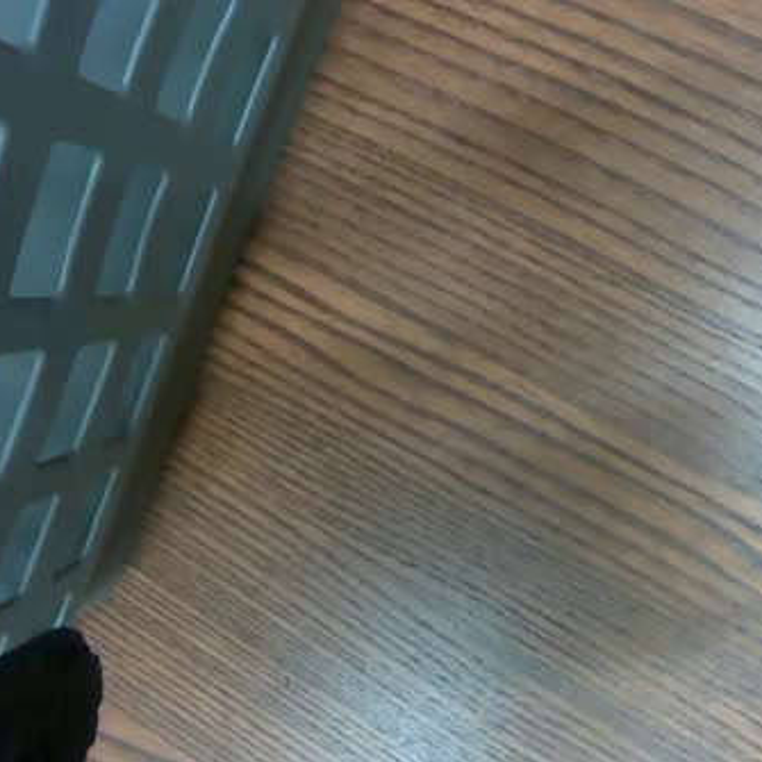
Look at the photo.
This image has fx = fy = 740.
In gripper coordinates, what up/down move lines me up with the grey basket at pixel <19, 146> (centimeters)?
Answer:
6 cm up
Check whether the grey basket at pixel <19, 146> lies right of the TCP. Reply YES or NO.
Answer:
NO
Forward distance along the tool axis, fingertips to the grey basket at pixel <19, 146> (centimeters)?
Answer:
6 cm
